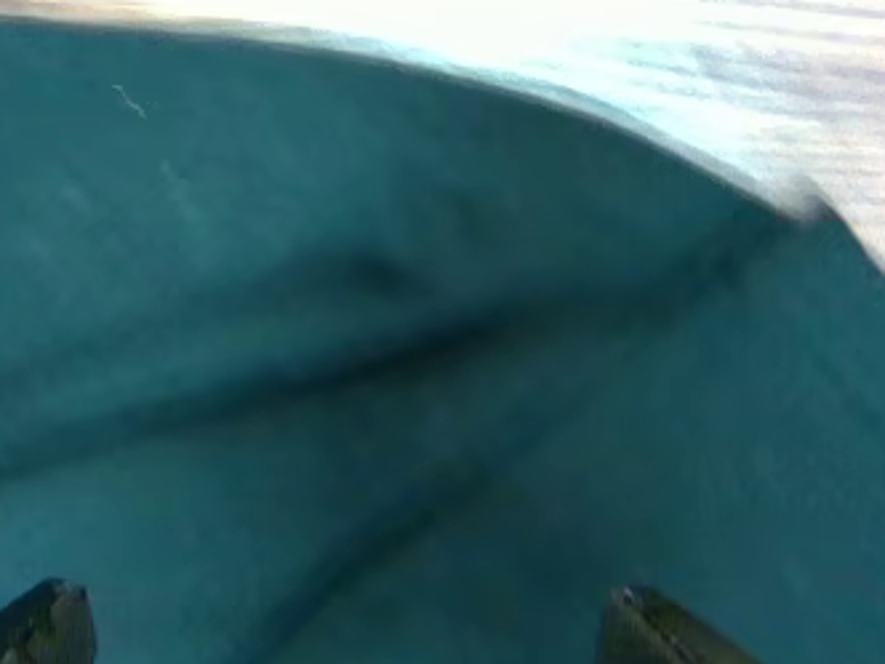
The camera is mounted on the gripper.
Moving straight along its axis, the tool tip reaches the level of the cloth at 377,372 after 102 mm.
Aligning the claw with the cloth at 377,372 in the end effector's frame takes 8 mm to the right and 23 mm down.
